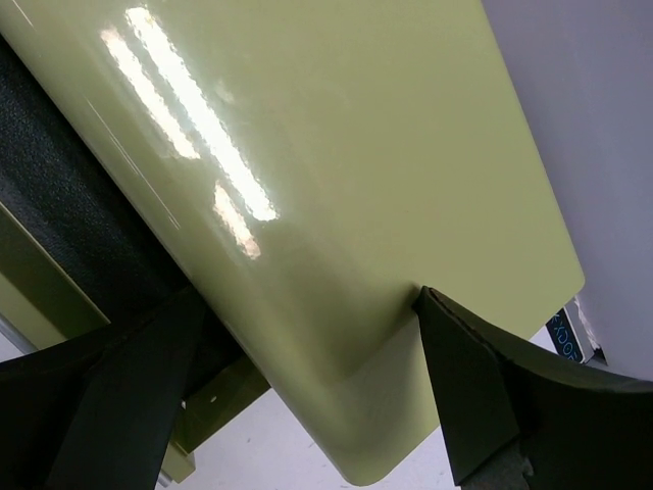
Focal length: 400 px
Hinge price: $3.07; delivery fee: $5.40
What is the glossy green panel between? The glossy green panel is between the two black gripper fingers.
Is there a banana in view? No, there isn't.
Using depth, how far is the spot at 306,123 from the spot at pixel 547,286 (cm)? 12.8 centimetres.
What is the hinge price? $3.07
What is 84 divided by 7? 12
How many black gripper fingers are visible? Two
